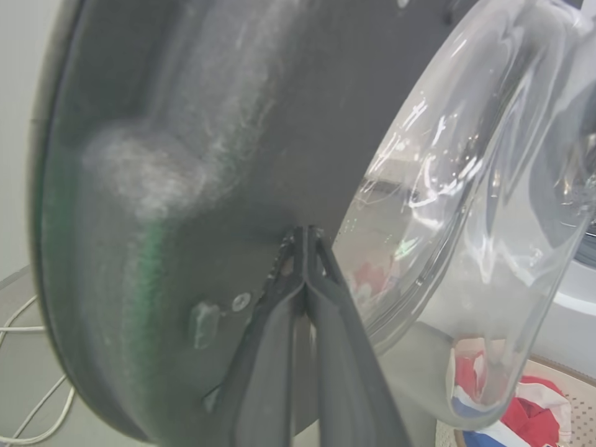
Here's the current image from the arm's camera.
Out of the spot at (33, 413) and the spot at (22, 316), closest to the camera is the spot at (33, 413).
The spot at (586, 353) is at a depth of 51cm.
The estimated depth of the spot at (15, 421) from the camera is 54cm.
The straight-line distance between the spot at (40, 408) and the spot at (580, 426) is 96cm.
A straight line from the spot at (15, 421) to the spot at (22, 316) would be 26cm long.
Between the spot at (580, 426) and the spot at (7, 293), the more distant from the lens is the spot at (7, 293).
